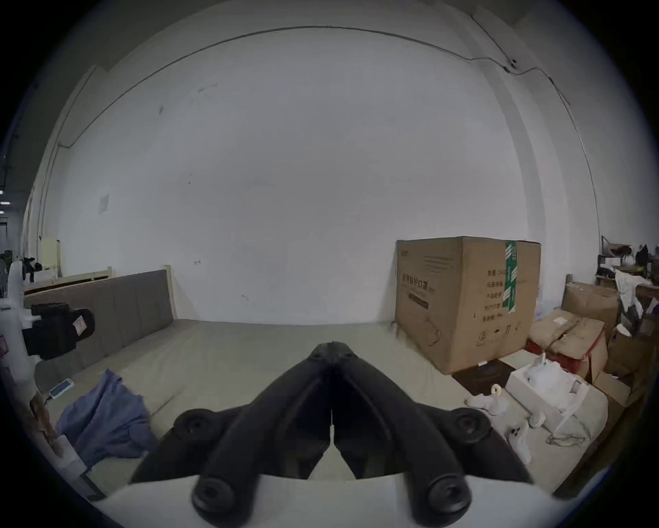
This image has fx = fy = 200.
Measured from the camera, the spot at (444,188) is 1.076 metres away.
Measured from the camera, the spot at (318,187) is 1.078 metres away.
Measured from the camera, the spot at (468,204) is 1.080 metres away.
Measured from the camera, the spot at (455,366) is 0.556 metres away.
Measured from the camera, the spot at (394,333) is 0.964 metres away.
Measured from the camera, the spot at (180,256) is 1.078 metres away.
